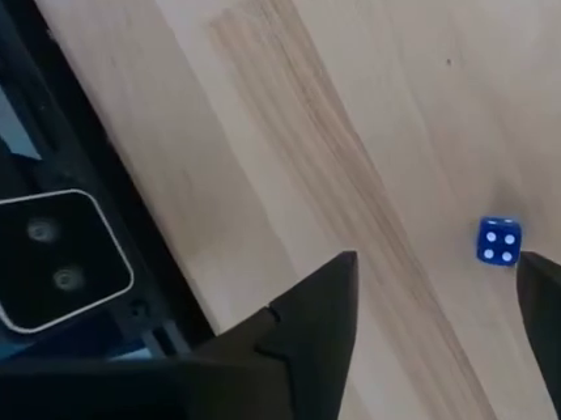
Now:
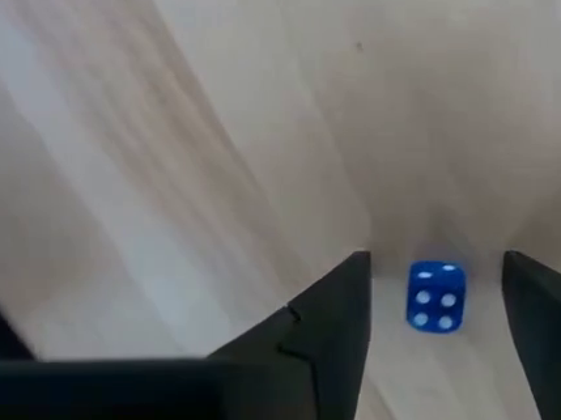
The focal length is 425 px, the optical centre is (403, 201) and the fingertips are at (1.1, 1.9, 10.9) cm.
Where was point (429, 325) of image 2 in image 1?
[495, 258]
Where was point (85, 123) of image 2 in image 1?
[253, 118]
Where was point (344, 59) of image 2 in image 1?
[438, 70]
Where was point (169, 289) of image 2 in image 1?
[301, 243]
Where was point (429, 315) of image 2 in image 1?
[495, 251]
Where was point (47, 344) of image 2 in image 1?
[205, 281]
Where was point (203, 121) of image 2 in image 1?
[337, 117]
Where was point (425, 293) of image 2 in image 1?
[492, 234]
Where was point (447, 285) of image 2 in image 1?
[508, 230]
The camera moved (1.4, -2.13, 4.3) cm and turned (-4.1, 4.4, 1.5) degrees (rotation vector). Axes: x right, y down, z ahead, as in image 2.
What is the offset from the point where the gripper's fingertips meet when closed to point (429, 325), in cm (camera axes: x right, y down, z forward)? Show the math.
In image 1: (495, 258)
Lens distortion: small
Corrected for the turn = (495, 258) rotated by (4.1, -4.4, -1.5) degrees = (462, 225)
Shift in y = 225 - 325 = -100 px
Pixels from centre = 225 - 201 = 24 px
Depth = (focal length × move down - pixels from centre × move ahead) / shift = (425 × (-2.13) - 24 × 4.3) / (-100) = (-905.25 - 103.2) / (-100) = -1008.45 / (-100) = 10.1 cm
Right of the camera = (x - centre x) × depth / focal length = (429 - 403) × 10.1 / 425 = 0.6 cm
Down from the camera = (y - centre y) × depth / focal length = (325 - 201) × 10.1 / 425 = 2.9 cm
Offset = (right, down, depth) - fingertips = (0.6, 2.9, 10.1) - (1.1, 1.9, 10.9) = (-0.5, 1.0, -0.8) cm
Is that point where the fingertips would close? yes
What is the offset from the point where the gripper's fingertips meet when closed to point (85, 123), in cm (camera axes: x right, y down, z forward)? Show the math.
In image 1: (253, 118)
Lens distortion: small
Corrected for the turn = (253, 118) rotated by (4.1, -4.4, -1.5) degrees = (210, 87)
Shift in x = 210 - 85 = 125 px
Pixels from centre = 210 - 403 = -193 px
Depth = (focal length × move right - pixels from centre × move ahead) / shift = (425 × 1.4 - (-193) × 4.3) / 125 = (595 - (-829.9)) / 125 = 1424.9 / 125 = 11.4 cm
Right of the camera = (x - centre x) × depth / focal length = (85 - 403) × 11.4 / 425 = -8.5 cm
Down from the camera = (y - centre y) × depth / focal length = (123 - 201) × 11.4 / 425 = -2.1 cm
Offset = (right, down, depth) - fingertips = (-8.5, -2.1, 11.4) - (1.1, 1.9, 10.9) = (-9.6, -4.0, 0.5) cm
Is that point where the fingertips would close? no
